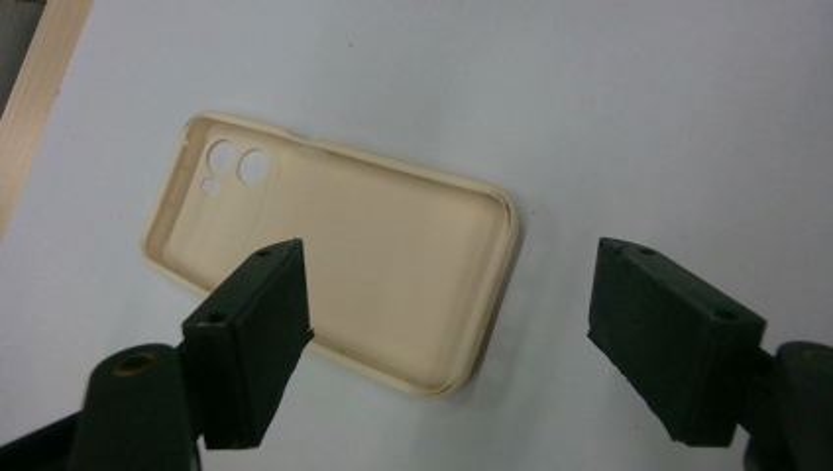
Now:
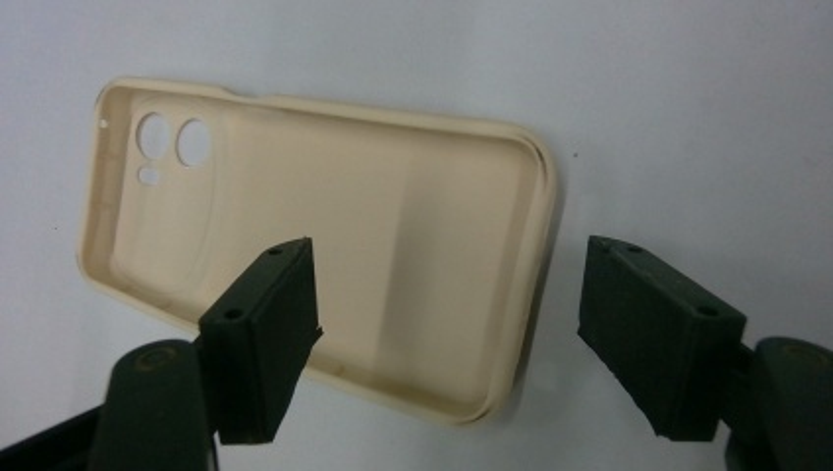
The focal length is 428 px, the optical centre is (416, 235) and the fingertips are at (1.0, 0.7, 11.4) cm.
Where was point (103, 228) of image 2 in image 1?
[165, 222]
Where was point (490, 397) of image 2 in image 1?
[451, 378]
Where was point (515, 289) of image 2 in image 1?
[480, 301]
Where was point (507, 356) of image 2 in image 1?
[468, 350]
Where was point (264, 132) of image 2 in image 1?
[310, 166]
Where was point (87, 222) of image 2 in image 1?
[154, 215]
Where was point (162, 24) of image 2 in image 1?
[246, 77]
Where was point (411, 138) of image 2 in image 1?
[418, 185]
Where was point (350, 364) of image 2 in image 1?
[347, 347]
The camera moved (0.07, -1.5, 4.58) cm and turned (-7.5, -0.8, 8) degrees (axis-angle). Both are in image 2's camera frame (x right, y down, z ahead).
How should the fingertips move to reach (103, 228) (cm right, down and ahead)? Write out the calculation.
Same point in image 1: (165, 222)
Lens distortion: small
With the camera's turn undone = (165, 222) rotated by (7.5, 0.8, -8) degrees = (168, 201)
Parallax in x = 168 - 103 = 65 px
Pixels from centre = 168 - 416 = -248 px
Depth = (focal length * move right - pixels from centre * move ahead) / parallax = (428 * 0.07 - (-248) * 4.58) / 65 = (29.96 - (-1135.84)) / 65 = 1165.8 / 65 = 17.9 cm
Right of the camera = (x - centre x) * depth / focal length = (103 - 416) * 17.9 / 428 = -13.1 cm
Down from the camera = (y - centre y) * depth / focal length = (228 - 235) * 17.9 / 428 = -0.3 cm
From the fingertips = (right, down, depth) - fingertips = (-13.1, -0.3, 17.9) - (1.0, 0.7, 11.4) = (-14.1, -1.0, 6.5) cm
Is that point where the fingertips would close? no
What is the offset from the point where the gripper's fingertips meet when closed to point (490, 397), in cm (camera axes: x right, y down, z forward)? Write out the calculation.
Same point in image 1: (451, 378)
Lens distortion: small
With the camera's turn undone = (451, 378) rotated by (7.5, 0.8, -8) degrees = (471, 312)
Parallax in y = 312 - 397 = -85 px
Pixels from centre = 312 - 235 = 77 px
Depth = (focal length * move down - pixels from centre * move ahead) / parallax = (428 * (-1.5) - 77 * 4.58) / (-85) = (-642 - 352.66) / (-85) = -994.66 / (-85) = 11.7 cm
Right of the camera = (x - centre x) * depth / focal length = (490 - 416) * 11.7 / 428 = 2.0 cm
Down from the camera = (y - centre y) * depth / focal length = (397 - 235) * 11.7 / 428 = 4.4 cm
From the fingertips = (right, down, depth) - fingertips = (2.0, 4.4, 11.7) - (1.0, 0.7, 11.4) = (1.0, 3.7, 0.3) cm
Is that point where the fingertips would close? no
